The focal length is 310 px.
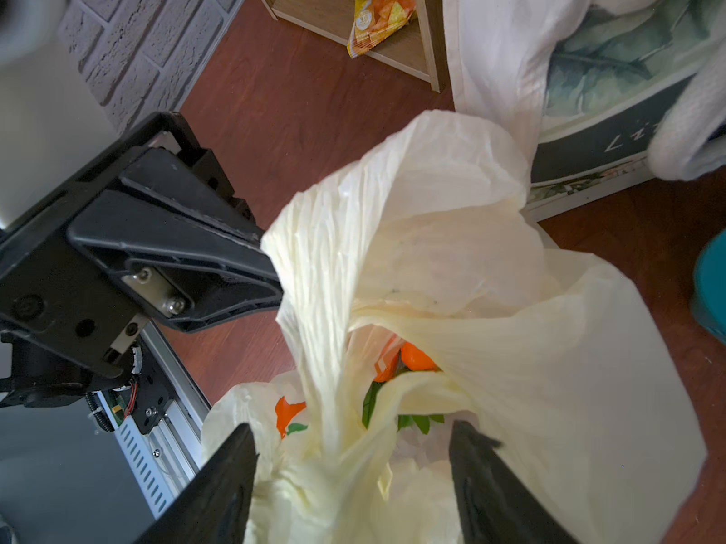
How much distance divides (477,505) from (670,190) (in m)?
0.317

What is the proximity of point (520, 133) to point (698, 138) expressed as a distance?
67mm

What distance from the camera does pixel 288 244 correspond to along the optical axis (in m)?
0.082

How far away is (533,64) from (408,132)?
0.079 meters

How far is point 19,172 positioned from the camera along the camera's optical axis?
9.9cm

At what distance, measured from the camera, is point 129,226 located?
0.103 meters

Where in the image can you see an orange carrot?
(415,358)

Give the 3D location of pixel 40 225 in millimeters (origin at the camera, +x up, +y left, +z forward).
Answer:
(15, 112, 101)

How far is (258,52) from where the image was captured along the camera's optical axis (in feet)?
1.556

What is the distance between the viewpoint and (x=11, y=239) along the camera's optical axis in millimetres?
102

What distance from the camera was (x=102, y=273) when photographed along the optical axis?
114mm

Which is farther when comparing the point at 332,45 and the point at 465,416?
the point at 332,45

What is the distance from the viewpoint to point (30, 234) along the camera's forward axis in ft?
0.330

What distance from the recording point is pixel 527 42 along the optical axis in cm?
11.3

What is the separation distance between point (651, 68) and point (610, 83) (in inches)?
0.78

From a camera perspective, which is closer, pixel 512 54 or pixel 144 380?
pixel 512 54

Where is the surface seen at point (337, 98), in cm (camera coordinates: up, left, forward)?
(21.8, 3.5, 40.3)

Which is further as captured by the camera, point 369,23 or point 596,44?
point 369,23
